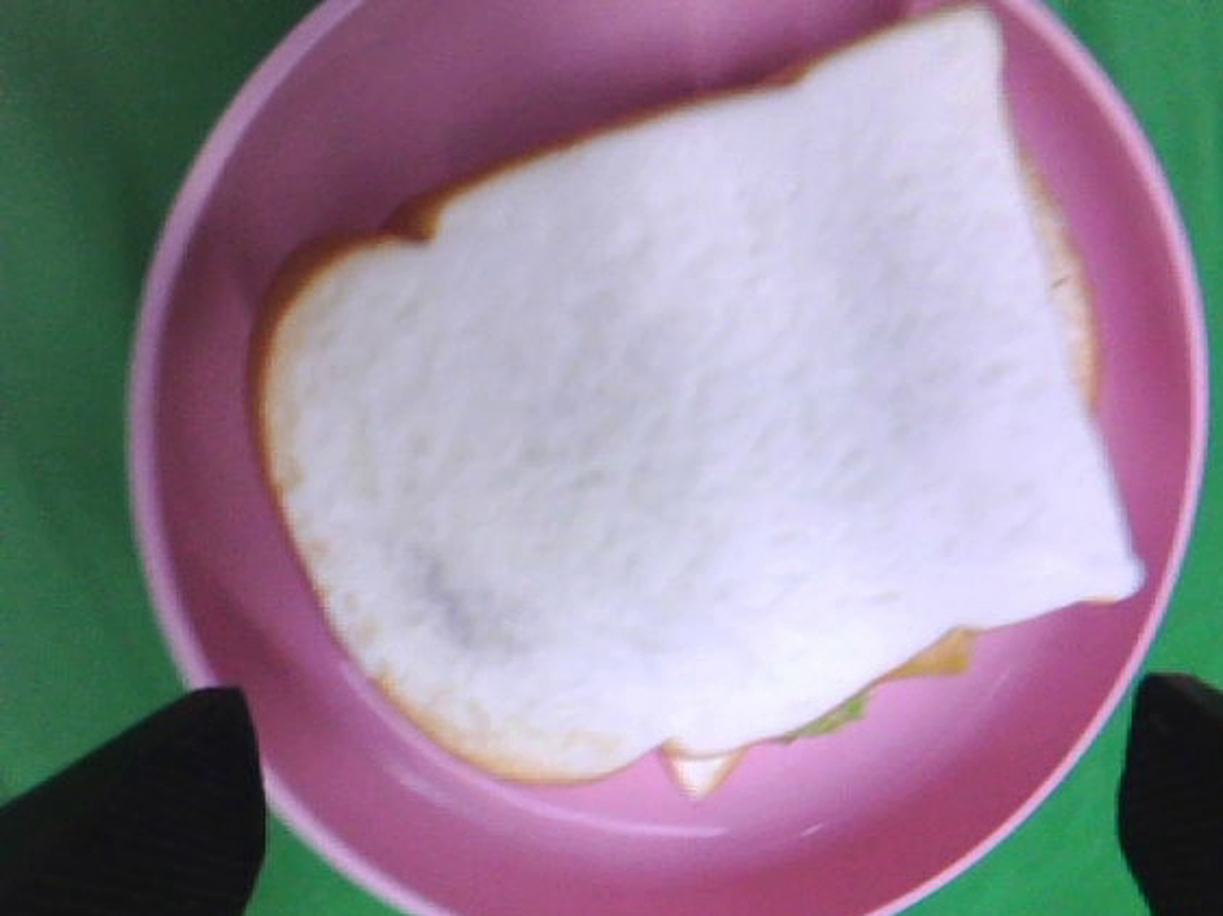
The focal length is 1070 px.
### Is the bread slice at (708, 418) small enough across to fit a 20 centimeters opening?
yes

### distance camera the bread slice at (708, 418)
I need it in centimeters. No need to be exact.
20 centimeters

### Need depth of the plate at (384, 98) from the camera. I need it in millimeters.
179 millimeters

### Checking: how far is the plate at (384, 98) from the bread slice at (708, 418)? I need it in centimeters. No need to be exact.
8 centimeters

